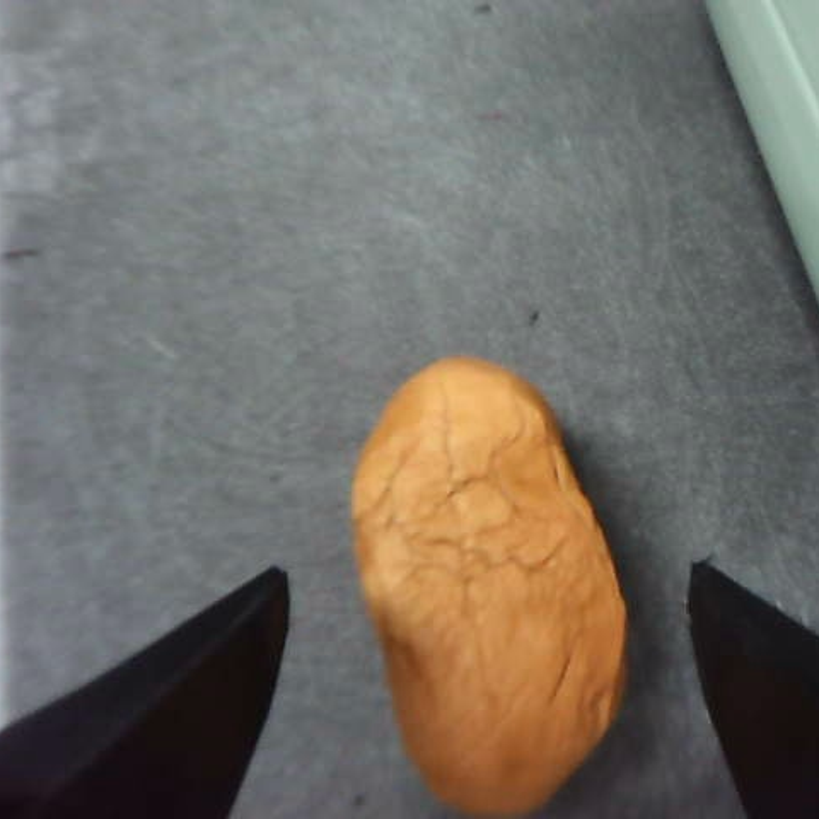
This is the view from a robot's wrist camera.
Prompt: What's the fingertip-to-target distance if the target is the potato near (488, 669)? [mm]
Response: Roughly 24 millimetres.

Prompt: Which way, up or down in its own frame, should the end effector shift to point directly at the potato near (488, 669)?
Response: Down.

